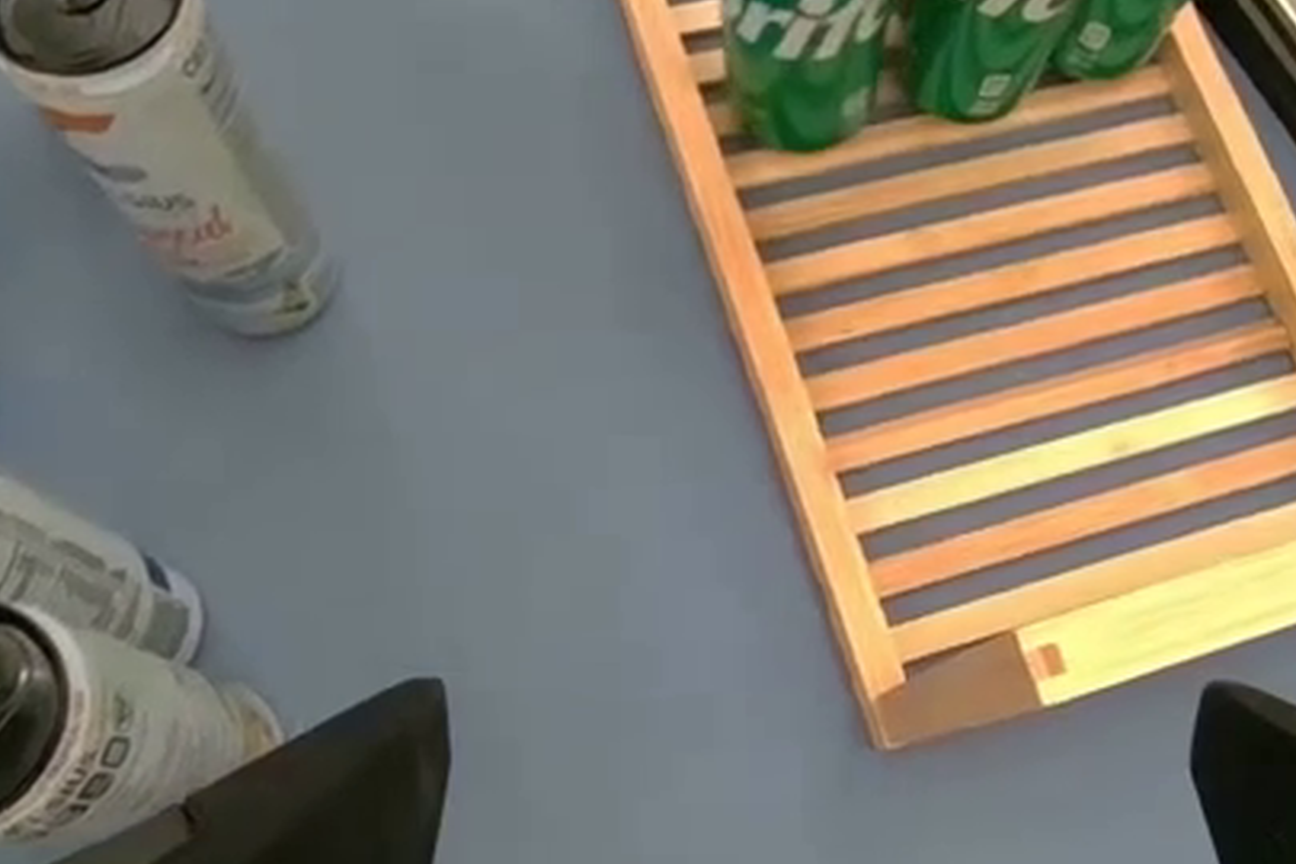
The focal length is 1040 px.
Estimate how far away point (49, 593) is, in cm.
27.9
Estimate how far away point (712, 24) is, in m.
0.472
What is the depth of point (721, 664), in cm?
40.0
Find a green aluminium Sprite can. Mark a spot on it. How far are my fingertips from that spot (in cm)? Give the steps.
Where the fingertips would meet: at (840, 730), depth ≈ 10.9 cm
Green aluminium Sprite can: at (820, 49), depth ≈ 40.3 cm
Forward = object depth - fingertip depth = 40.3 - 10.9 = 29.4 cm
Right of the fingertips ≈ 2.1 cm
Down from the fingertips ≈ -21.4 cm
Straight-line distance = sqrt(forward^2 + right^2 + down^2) = sqrt(29.4^2 + 2.1^2 + (-21.4)^2) = 36.4 cm
